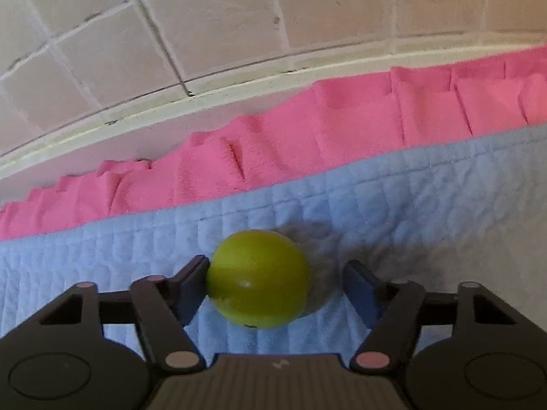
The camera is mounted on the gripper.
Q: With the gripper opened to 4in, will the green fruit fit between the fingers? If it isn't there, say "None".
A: yes
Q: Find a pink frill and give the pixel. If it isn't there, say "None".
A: <322, 139>
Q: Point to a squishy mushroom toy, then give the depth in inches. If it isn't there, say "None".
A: None
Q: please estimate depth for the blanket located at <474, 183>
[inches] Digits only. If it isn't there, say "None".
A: 6.2
